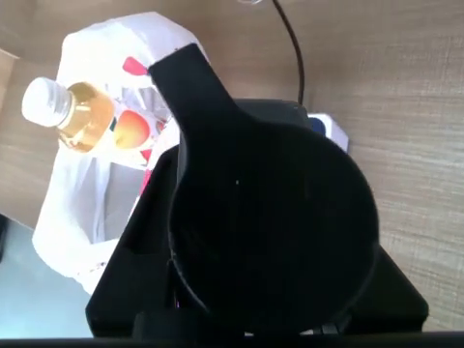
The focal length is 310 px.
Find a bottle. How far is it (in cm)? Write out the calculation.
Location: (94, 121)
Edges: (70, 148), (102, 93)
Size in pixels = sqrt((102 - 70)**2 + (148 - 93)**2) = 64 px
Physical size ~ 6.2 cm
Distance = focal length * physical size / size in pixels = 310 * 6.2 / 64 = 30.0 cm
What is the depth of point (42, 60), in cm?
67.0
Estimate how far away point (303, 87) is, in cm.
32.9
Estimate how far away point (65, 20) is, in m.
0.658
